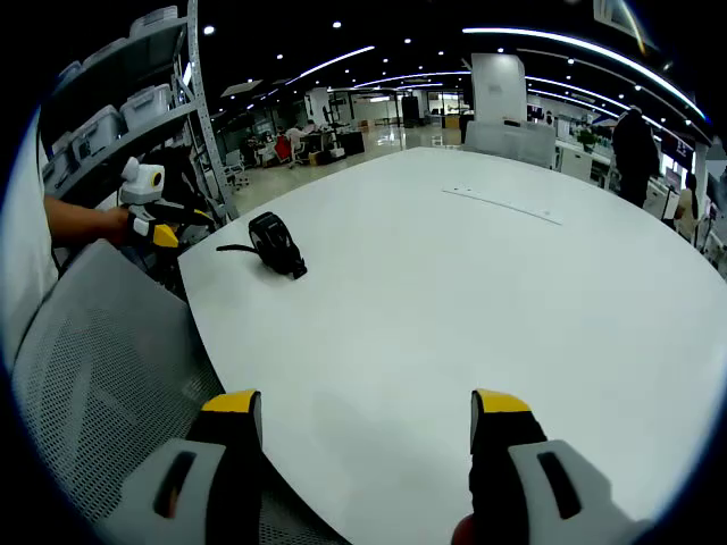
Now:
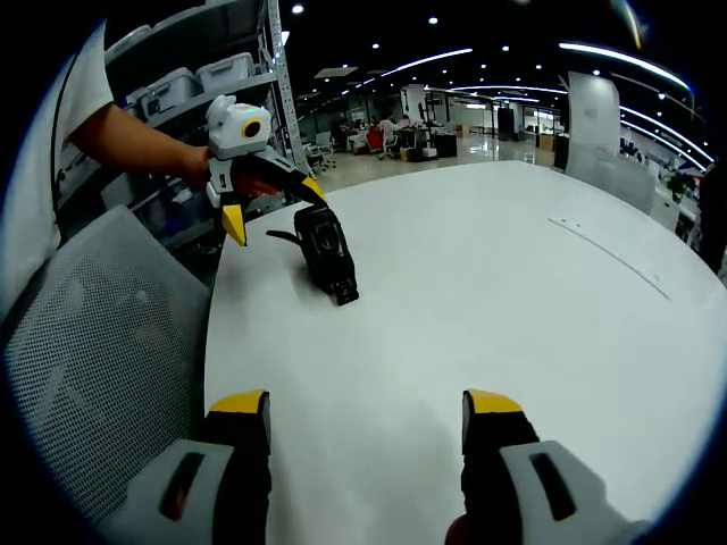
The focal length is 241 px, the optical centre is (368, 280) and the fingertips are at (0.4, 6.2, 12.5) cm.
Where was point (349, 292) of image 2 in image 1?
[301, 268]
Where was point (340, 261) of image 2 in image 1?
[289, 250]
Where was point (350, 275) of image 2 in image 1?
[297, 258]
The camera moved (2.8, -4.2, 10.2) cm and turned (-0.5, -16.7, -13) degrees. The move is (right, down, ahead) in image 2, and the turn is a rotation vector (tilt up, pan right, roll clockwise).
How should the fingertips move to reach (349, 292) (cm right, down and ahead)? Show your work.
In image 1: (301, 268)
Lens distortion: small
With the camera's turn undone = (301, 268) rotated by (0.5, 16.7, 13) degrees = (377, 260)
Parallax in y = 260 - 292 = -32 px
Pixels from centre = 260 - 280 = -20 px
Depth = (focal length * move down - pixels from centre * move ahead) / parallax = (241 * (-4.2) - (-20) * 10.2) / (-32) = (-1012.2 - (-204)) / (-32) = -808.2 / (-32) = 25.3 cm
Right of the camera = (x - centre x) * depth / focal length = (349 - 368) * 25.3 / 241 = -2.0 cm
Down from the camera = (y - centre y) * depth / focal length = (292 - 280) * 25.3 / 241 = 1.3 cm
From the fingertips = (right, down, depth) - fingertips = (-2.0, 1.3, 25.3) - (0.4, 6.2, 12.5) = (-2.4, -4.9, 12.8) cm
Between the fingers? no
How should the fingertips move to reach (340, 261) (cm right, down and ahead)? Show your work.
In image 1: (289, 250)
Lens distortion: too large to triangulate
Depth by eye ~ 24.7 cm
Right of the camera = (x - centre x) * depth / focal length = (340 - 368) * 24.7 / 241 = -2.9 cm
Down from the camera = (y - centre y) * depth / focal length = (261 - 280) * 24.7 / 241 = -1.9 cm
From the fingertips = (right, down, depth) - fingertips = (-2.9, -1.9, 24.7) - (0.4, 6.2, 12.5) = (-3.3, -8.1, 12.2) cm
Between the fingers? no
